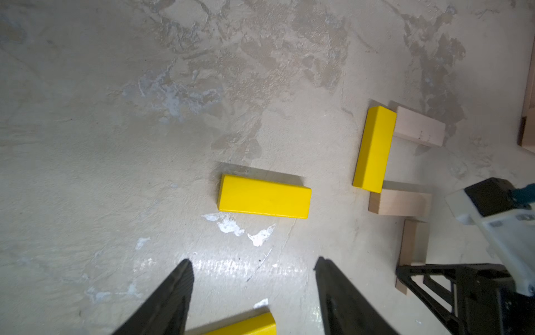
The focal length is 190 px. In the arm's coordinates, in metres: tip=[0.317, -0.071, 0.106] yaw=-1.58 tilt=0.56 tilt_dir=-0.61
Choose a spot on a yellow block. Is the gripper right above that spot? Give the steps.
Yellow block: pixel (248, 196)
Where the gripper would land: (229, 217)
Error right in the image ≈ 0.015 m
Error up in the image ≈ 0.021 m
Image right, in the arm's axes = (cos(yaw), sin(yaw)) = (cos(-1.58), sin(-1.58)) = (-0.009, -1.000)
Image up, in the arm's axes = (-sin(yaw), cos(yaw)) = (1.000, -0.009)
Move = error right * image right + error up * image up = 0.015 * (-0.009, -1.000) + 0.021 * (1.000, -0.009) = (0.021, -0.015) m
Target = tip + move = (0.317, -0.071) + (0.021, -0.015) = (0.338, -0.086) m
Length of the move = sqrt(0.021^2 + (-0.015)^2) = 0.026 m
Lined up (within 0.02 m)? 0.026 >= 0.02, so no
